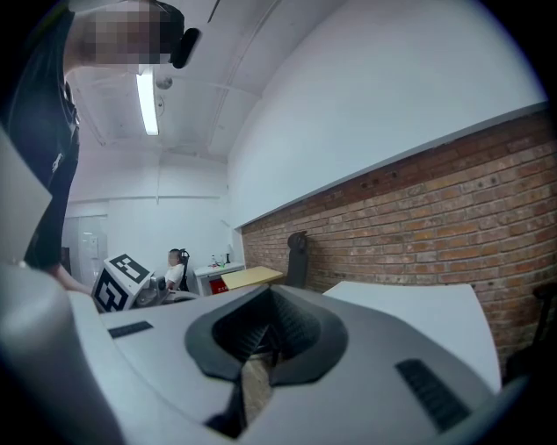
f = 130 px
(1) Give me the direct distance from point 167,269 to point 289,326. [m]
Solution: around 2.481 metres
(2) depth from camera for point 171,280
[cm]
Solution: around 134.5 centimetres
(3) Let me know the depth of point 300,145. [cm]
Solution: around 95.6 centimetres
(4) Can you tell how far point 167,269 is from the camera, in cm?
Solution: around 167.9 centimetres
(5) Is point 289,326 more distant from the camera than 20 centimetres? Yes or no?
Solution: no
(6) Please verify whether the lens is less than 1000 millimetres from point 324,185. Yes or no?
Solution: yes
